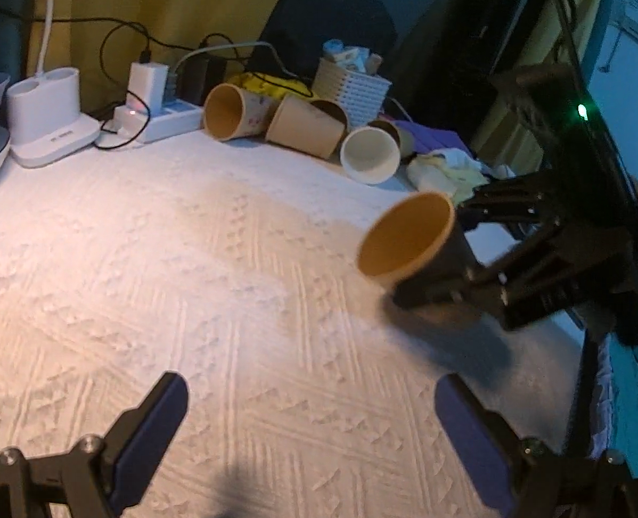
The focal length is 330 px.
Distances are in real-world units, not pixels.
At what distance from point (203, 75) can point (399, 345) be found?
1.261 ft

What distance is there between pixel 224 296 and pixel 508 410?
0.234 meters

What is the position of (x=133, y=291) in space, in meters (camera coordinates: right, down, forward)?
(-0.112, 0.018, 0.175)

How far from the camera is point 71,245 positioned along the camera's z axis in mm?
179

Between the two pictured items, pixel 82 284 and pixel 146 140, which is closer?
pixel 82 284

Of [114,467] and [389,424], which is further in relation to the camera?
[389,424]

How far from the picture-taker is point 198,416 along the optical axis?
13.7 cm

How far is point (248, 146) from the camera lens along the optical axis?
385 mm

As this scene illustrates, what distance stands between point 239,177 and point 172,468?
27.3 centimetres

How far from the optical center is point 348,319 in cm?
22.4

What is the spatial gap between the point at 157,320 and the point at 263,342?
0.064 m

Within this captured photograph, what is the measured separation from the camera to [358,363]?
0.651 feet

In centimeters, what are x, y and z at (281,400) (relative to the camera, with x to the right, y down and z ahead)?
(-1.9, 7.4, 16.1)

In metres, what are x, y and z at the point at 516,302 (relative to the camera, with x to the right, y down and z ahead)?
(0.098, 0.019, 0.139)

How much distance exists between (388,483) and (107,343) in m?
0.169

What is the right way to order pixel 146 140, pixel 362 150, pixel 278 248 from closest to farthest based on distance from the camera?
pixel 278 248
pixel 146 140
pixel 362 150

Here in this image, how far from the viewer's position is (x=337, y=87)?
0.478 metres

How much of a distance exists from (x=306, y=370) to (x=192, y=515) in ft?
0.339

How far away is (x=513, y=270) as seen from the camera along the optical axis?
15.1cm

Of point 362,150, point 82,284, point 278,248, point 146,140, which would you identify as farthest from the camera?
point 362,150

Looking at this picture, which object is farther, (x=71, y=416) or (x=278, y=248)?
(x=278, y=248)

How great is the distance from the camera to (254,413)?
0.149 m

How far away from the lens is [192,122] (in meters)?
0.366
